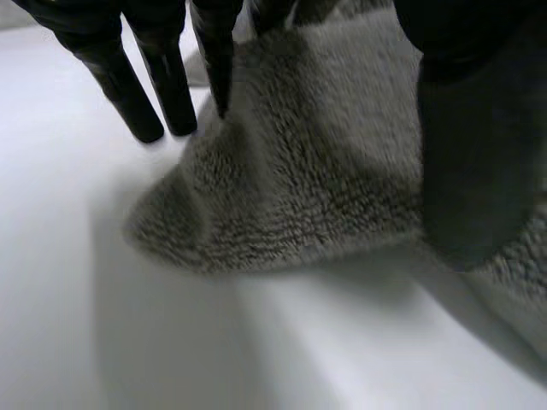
<question>Find which of the point at (31, 50) and the point at (20, 34) lies farther from the camera. Reply in plain English.</question>
<answer>The point at (20, 34) is the more distant one.</answer>
<question>distance from the point at (20, 34) to the point at (31, 50) in centimeters? Reply in plain English.</question>
<answer>It's about 10.5 cm.</answer>
